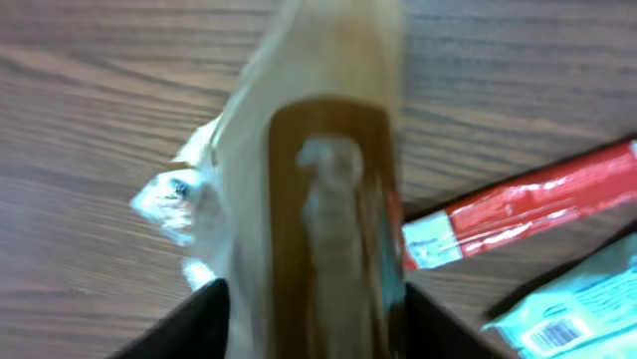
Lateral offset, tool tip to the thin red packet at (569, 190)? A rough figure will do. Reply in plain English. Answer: My estimate is 5 inches to the right.
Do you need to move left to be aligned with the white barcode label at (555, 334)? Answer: no
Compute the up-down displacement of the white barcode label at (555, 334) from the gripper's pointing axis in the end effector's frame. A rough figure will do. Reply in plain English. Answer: Around 3 inches down, I think.
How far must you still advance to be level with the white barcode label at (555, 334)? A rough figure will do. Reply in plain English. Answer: That'd be 2 inches.
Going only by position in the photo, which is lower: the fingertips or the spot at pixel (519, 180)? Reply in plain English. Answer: The fingertips are lower in the photo.
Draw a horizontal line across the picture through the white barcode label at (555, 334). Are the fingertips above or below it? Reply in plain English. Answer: The fingertips appear above the white barcode label at (555, 334) in the picture.
